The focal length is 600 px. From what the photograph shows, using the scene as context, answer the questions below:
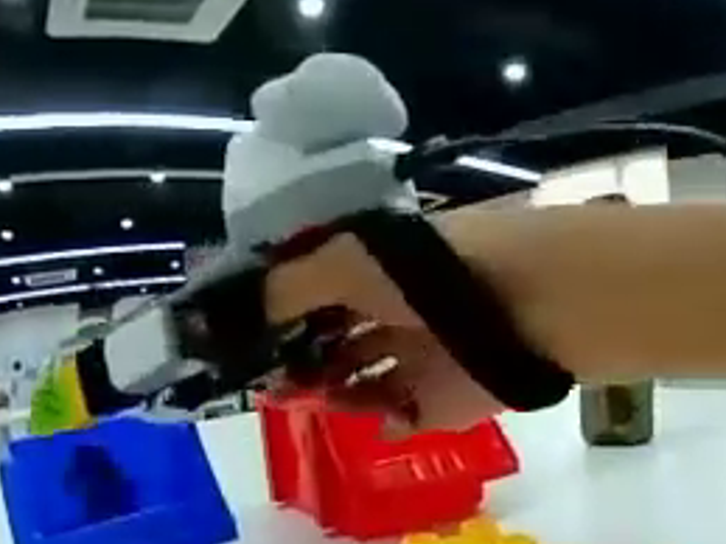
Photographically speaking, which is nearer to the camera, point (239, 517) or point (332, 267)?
point (332, 267)

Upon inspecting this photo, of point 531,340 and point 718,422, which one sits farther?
point 718,422

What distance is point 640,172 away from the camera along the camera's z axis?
506.1 centimetres

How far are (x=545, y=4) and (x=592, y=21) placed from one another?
361mm

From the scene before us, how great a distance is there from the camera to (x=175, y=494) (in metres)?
0.327

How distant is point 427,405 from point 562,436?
389 mm

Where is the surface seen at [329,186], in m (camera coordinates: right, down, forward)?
(-0.013, -0.031, 0.213)

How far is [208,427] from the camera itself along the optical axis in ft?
3.154

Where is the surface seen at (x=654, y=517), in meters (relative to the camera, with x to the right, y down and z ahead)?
(0.162, 0.138, 0.284)

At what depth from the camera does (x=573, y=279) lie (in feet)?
0.554

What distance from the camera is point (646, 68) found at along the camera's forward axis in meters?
3.823

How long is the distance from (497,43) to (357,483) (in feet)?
12.546

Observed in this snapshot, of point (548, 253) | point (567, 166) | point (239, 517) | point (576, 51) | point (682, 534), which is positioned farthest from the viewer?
point (567, 166)

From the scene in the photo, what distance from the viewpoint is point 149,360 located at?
220 millimetres

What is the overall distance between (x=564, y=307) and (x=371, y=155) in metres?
0.088

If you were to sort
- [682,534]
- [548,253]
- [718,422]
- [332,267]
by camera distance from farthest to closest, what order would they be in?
[718,422]
[682,534]
[332,267]
[548,253]

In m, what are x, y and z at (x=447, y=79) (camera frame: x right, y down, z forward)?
(0.507, -1.410, 4.184)

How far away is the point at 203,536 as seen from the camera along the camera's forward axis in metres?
0.262

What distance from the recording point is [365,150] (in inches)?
8.36

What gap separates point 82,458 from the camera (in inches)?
14.35

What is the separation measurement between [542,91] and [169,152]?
9.910 ft

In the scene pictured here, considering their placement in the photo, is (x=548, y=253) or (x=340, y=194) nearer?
(x=548, y=253)

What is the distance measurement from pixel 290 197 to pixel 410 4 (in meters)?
3.367
